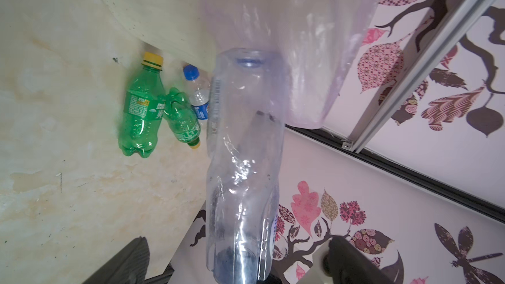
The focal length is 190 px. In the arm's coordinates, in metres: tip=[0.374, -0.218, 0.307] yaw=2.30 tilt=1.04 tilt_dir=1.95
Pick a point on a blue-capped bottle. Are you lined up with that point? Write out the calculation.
Blue-capped bottle: at (197, 92)
Going straight down, the gripper lands at: (2, 81)
Error right in the picture ≈ 0.243 m
Error up in the picture ≈ -0.120 m
Picture right, in the arm's axes = (cos(yaw), sin(yaw)) = (cos(2.30), sin(2.30)) = (-0.666, 0.746)
Picture up, in the arm's axes = (-sin(yaw), cos(yaw)) = (-0.746, -0.666)
Move = error right × picture right + error up × picture up = 0.243 × (-0.666, 0.746) + (-0.120) × (-0.746, -0.666) = (-0.072, 0.261) m
New position = tip + move = (0.374, -0.218) + (-0.072, 0.261) = (0.302, 0.043) m
Length of the move = √((-0.072)² + 0.261²) = 0.271 m
Lined up (within 0.02 m)? 0.271 ≥ 0.02, so no
